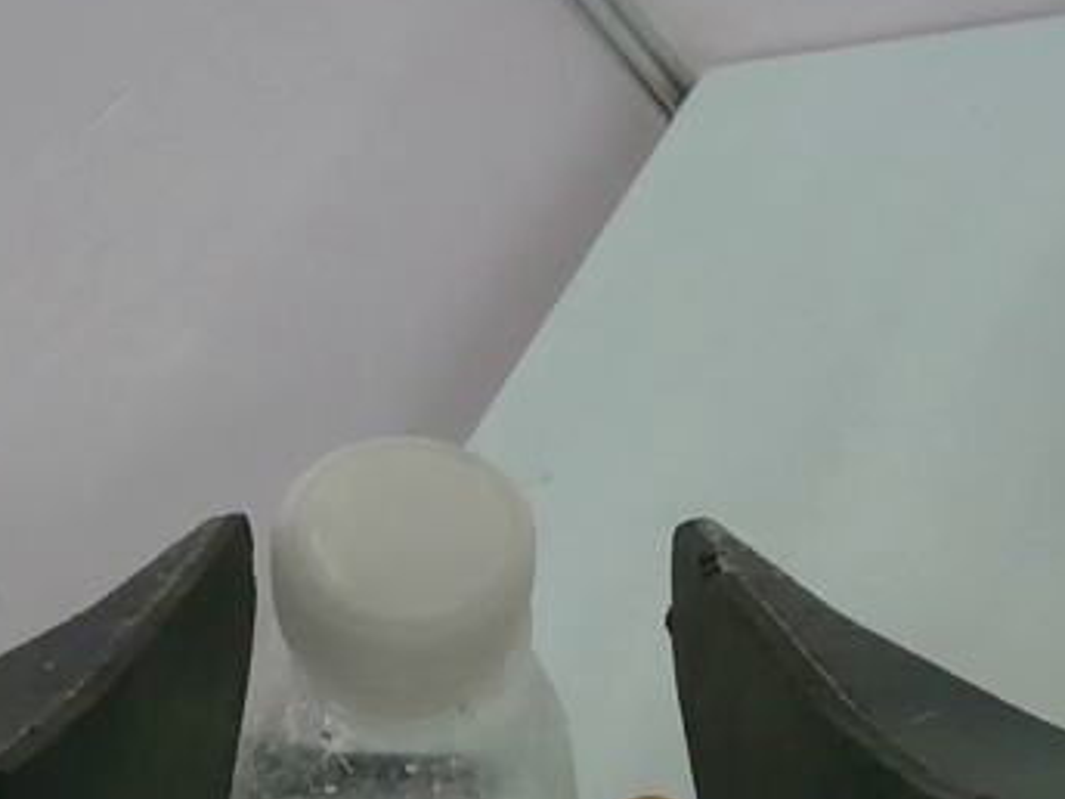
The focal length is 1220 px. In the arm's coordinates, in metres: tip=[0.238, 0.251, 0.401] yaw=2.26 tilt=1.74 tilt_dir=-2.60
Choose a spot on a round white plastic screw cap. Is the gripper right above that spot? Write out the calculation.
Round white plastic screw cap: at (404, 537)
Where the gripper would land: (489, 572)
Gap right in the image ≈ -0.008 m
Gap up in the image ≈ 0.006 m
Image right, in the arm's axes = (cos(yaw), sin(yaw)) = (cos(2.26), sin(2.26)) = (-0.636, 0.772)
Image up, in the arm's axes = (-sin(yaw), cos(yaw)) = (-0.772, -0.636)
Move = gap right × image right + gap up × image up = -0.008 × (-0.636, 0.772) + 0.006 × (-0.772, -0.636) = (0.000, -0.010) m
Goal = tip + move = (0.238, 0.251) + (0.000, -0.010) = (0.238, 0.241) m
Distance to move = √(0.000² + (-0.010)²) = 0.010 m
Lined up (within 0.02 m)? 0.010 < 0.02, so yes
